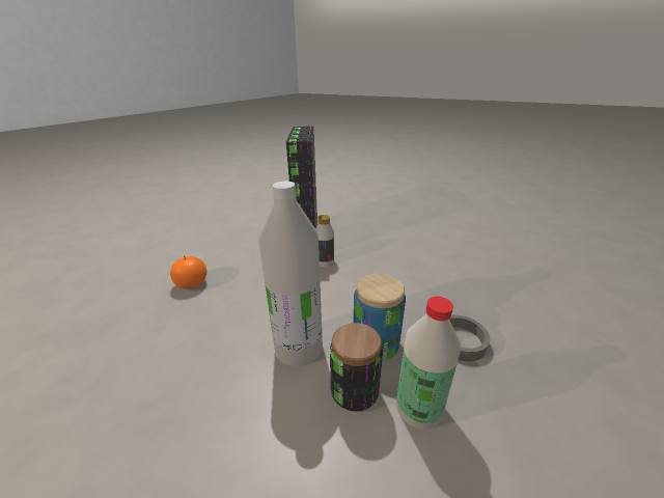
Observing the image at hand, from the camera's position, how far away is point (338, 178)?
1.436m

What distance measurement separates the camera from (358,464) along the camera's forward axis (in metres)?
0.416

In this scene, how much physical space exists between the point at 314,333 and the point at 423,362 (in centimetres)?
20.0

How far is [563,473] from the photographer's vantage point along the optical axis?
1.324 feet

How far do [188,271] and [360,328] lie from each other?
436mm

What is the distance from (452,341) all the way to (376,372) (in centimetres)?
11.9

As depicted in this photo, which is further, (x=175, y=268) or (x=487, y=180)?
(x=487, y=180)

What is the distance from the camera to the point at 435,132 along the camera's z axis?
7.702ft

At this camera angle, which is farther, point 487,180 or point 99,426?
point 487,180

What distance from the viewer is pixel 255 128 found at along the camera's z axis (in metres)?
2.598

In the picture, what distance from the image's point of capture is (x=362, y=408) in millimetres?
471

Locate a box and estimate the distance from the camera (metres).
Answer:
(303, 169), 0.738 metres

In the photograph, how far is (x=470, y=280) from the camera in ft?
2.493

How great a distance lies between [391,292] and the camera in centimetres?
51.2

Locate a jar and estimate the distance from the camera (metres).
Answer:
(381, 308), 0.500 metres

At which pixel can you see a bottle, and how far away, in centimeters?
(325, 241), 78.0 centimeters

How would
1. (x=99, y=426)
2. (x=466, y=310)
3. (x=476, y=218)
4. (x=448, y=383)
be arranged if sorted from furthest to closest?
(x=476, y=218), (x=466, y=310), (x=99, y=426), (x=448, y=383)

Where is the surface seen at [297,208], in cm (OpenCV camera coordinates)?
(-4.8, -5.7, 44.1)

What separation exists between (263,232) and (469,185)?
1145mm

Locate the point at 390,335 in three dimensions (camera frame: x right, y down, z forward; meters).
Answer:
(0.097, 0.143, 0.527)
